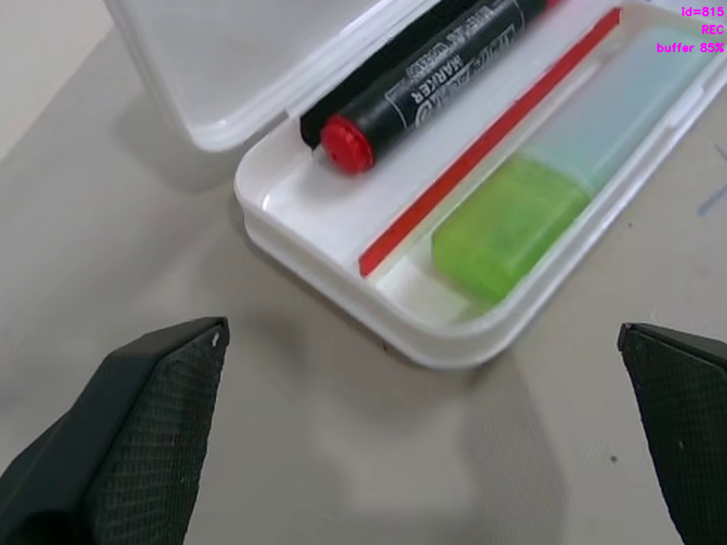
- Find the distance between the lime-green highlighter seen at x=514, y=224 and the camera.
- 149 millimetres
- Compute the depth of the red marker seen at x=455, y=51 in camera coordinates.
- 180 millimetres
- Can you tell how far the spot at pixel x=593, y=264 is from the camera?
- 155 millimetres
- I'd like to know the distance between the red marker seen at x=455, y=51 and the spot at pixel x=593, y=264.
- 77 millimetres
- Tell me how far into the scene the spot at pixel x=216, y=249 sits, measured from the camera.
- 183 millimetres
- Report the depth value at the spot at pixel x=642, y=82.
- 175 millimetres
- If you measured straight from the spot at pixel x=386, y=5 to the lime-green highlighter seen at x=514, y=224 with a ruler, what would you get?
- 85 millimetres
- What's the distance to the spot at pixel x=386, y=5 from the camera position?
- 185 millimetres
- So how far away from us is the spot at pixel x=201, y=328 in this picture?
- 96 millimetres
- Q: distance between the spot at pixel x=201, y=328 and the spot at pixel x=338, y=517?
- 63 millimetres
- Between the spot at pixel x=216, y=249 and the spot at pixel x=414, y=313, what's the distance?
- 68 millimetres
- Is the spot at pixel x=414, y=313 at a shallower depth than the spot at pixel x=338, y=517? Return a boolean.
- false
